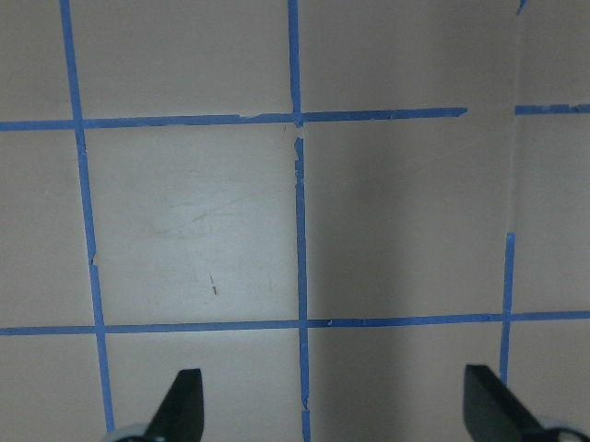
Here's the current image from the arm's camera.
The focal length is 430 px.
The surface at column 119, row 370 and the surface at column 322, row 321 sit about 9.9 inches from each other.
The Euclidean distance from the surface at column 259, row 343 to the surface at column 21, row 179 measures 12.9 inches.
In camera coordinates, the surface at column 119, row 370 has a depth of 20.3 inches.
The z-distance from the camera to the surface at column 21, row 179 is 18.7 inches.
Measured in 3D, the distance from the surface at column 149, row 204 to the surface at column 218, row 323 is 6.2 inches.
Looking through the camera, the surface at column 149, row 204 is about 18.9 inches away.
The camera is separated from the surface at column 218, row 323 by 19.8 inches.
